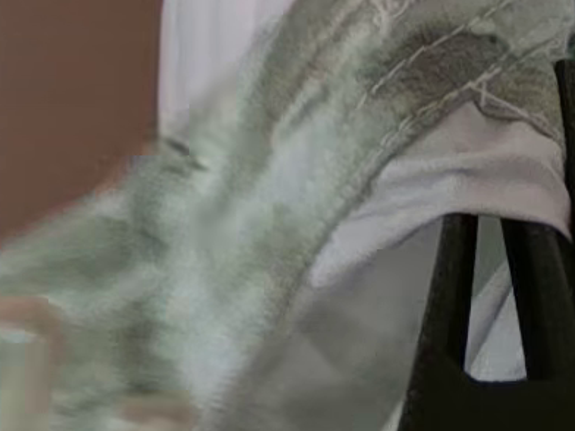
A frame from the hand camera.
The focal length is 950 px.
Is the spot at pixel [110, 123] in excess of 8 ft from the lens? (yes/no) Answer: no
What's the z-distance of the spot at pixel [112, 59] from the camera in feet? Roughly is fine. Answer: 6
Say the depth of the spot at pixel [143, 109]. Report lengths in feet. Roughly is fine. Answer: 6
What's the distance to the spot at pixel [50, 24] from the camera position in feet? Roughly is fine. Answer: 6
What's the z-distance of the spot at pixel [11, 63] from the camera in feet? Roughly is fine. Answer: 6
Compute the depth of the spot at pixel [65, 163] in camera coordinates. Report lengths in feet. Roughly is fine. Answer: 6
